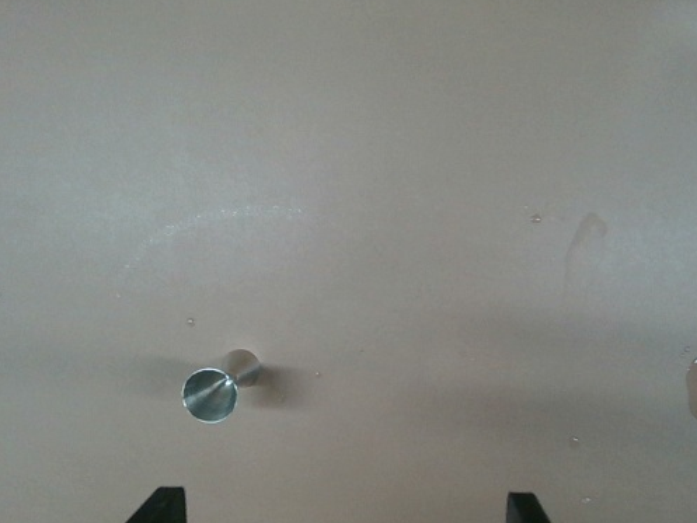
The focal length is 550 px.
the jigger at 216,387 L/R: left
axial distance tip to the jigger at 216,387: 308 mm
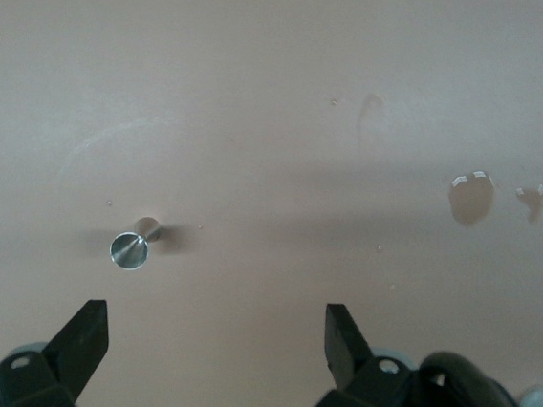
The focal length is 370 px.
the jigger at 130,248 L/R: left
axial distance tip to the jigger at 130,248: 304 mm
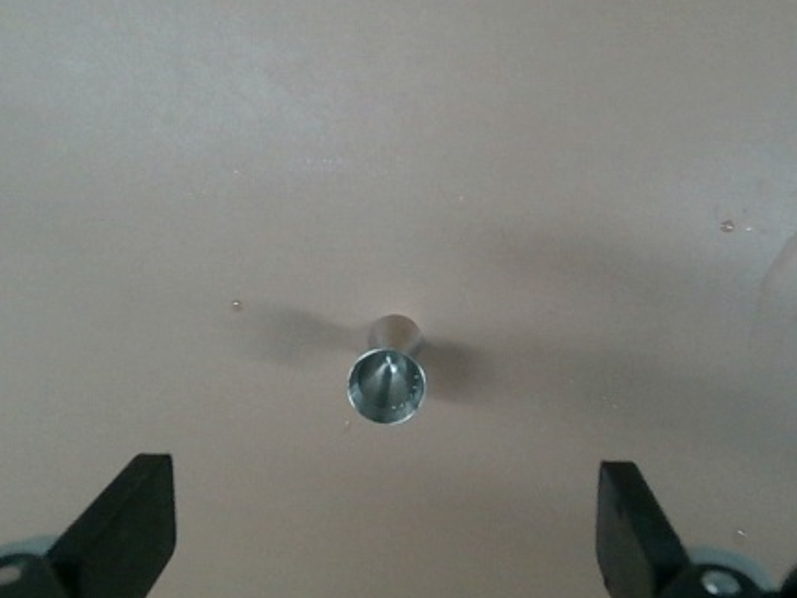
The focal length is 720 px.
axial distance tip to the small shiny steel hourglass jigger at 387,385: 285 mm
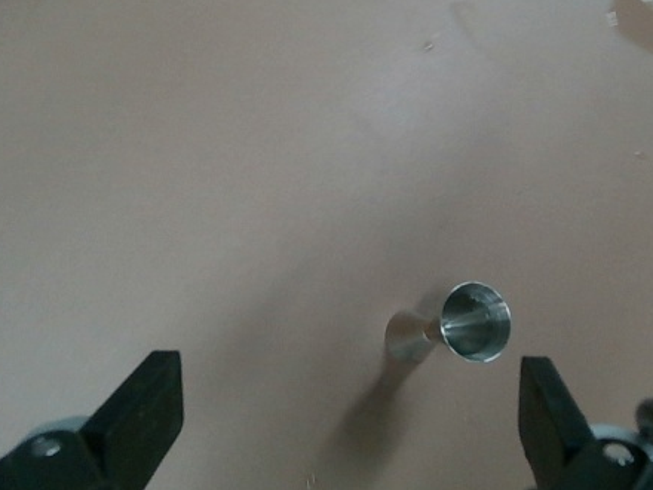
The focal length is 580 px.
axial distance tip to the jigger at 475,322: 201 mm
